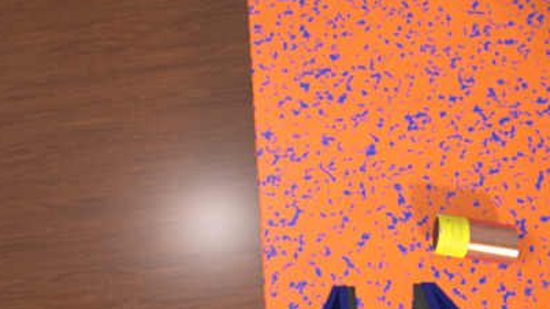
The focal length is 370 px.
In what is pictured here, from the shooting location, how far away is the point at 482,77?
33.1 cm

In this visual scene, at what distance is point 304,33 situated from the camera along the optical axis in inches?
15.05

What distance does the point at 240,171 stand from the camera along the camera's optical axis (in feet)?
3.377

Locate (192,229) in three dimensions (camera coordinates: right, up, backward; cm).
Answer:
(-20.7, -19.4, -102.7)

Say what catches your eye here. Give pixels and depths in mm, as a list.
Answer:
- battery (475,239): 277 mm

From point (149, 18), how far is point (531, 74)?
111.6 centimetres

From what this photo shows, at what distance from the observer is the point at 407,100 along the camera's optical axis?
0.344 meters

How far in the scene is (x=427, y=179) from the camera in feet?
1.066

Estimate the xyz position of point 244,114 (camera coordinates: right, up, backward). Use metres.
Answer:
(-0.078, 0.113, -1.061)

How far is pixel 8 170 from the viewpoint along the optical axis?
1187mm

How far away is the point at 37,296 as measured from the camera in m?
1.086

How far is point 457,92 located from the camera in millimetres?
334
